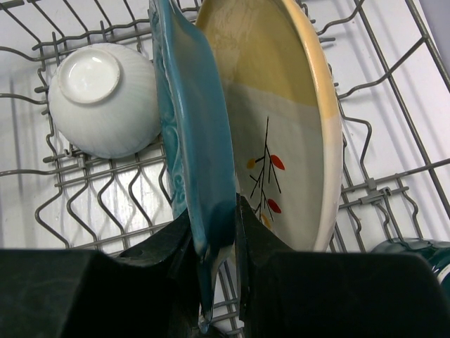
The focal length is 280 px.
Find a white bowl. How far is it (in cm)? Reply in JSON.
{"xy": [102, 94], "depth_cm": 23.7}
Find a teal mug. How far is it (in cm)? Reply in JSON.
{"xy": [434, 251], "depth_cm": 19.7}
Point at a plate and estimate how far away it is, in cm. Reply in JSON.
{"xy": [277, 84], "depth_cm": 13.7}
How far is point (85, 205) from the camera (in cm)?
29.4
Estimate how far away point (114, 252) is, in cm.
27.6
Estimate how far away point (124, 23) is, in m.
0.340
